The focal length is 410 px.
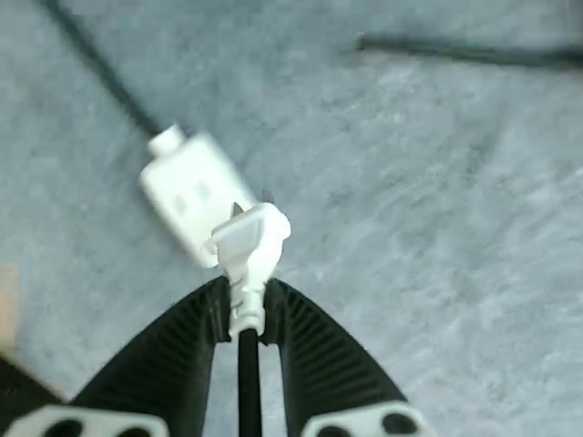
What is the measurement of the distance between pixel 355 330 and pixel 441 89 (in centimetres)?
12.9

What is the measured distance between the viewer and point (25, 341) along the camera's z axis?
0.232 m

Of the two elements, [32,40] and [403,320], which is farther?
[403,320]

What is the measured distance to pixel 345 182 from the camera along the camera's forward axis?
19.0 cm

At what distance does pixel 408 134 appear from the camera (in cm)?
18.1

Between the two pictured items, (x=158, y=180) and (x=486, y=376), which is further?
(x=486, y=376)

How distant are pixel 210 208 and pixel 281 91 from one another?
0.058 metres

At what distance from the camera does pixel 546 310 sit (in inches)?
8.54

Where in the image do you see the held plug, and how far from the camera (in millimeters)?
[250, 237], 123 millimeters

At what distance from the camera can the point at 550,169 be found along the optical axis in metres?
0.187

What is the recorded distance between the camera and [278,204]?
195 mm

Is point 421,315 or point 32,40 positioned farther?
point 421,315

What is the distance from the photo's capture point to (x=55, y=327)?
228 mm

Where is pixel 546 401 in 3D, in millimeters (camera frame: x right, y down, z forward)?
(155, 111, 245)

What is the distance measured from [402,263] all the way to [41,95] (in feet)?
0.591

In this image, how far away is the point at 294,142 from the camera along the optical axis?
0.599 feet

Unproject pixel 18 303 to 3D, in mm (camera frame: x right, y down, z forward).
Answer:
(-142, 47, 220)

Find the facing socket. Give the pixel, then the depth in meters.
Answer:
(183, 195), 0.174 meters

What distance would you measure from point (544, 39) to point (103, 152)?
190 millimetres
